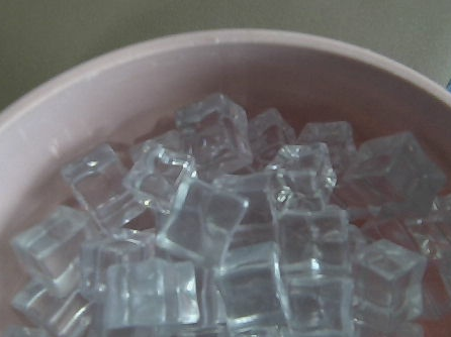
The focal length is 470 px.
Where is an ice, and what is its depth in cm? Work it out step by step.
Location: (94, 178)
Edges: (83, 156), (126, 223)
Size in pixels = √((126 - 83)² + (223 - 156)²) = 80 px
True size ≈ 2.9 cm
Depth = focal length × true size / size in pixels = 470 × 2.9 / 80 = 17.0 cm
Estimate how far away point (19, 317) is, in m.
0.175
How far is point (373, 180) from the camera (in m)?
0.161
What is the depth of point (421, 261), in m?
0.164
